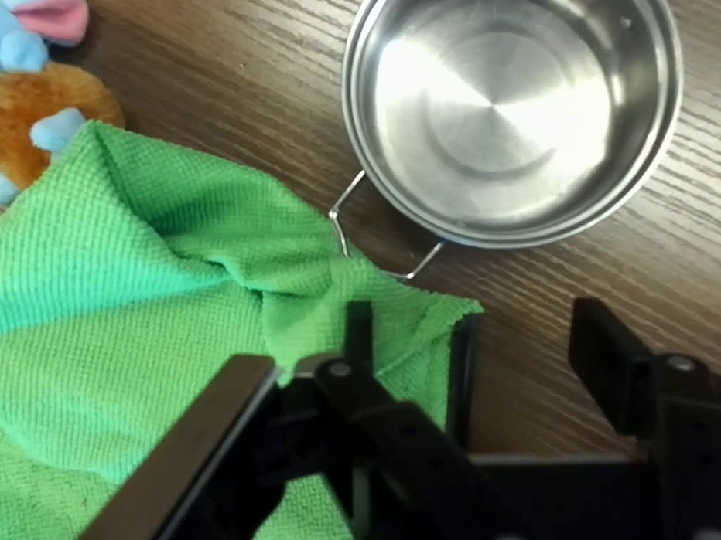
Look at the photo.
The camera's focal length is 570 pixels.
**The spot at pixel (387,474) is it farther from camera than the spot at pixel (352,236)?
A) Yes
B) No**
B) No

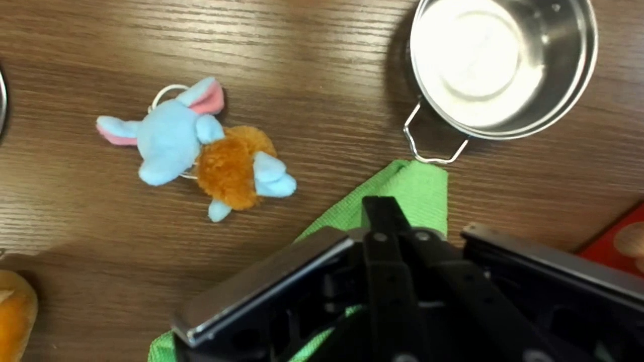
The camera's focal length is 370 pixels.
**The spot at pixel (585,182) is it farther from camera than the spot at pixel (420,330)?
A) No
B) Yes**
B) Yes

